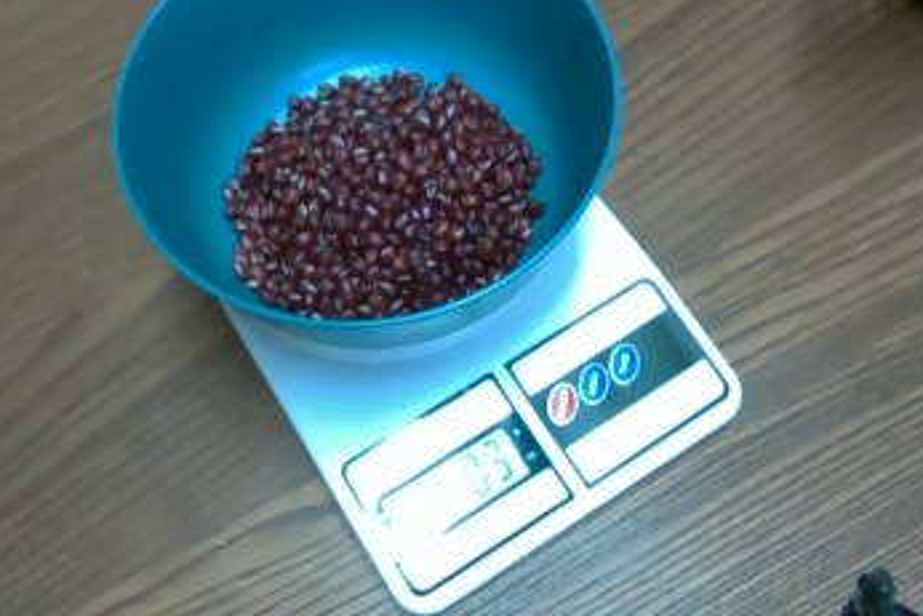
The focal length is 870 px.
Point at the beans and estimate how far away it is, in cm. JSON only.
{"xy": [382, 188], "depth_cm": 32.9}
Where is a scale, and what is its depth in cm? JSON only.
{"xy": [502, 462], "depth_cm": 32.2}
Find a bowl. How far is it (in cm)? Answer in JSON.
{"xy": [172, 89], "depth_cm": 31.4}
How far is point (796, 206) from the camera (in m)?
0.373
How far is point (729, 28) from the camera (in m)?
0.410
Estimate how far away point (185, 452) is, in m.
0.349
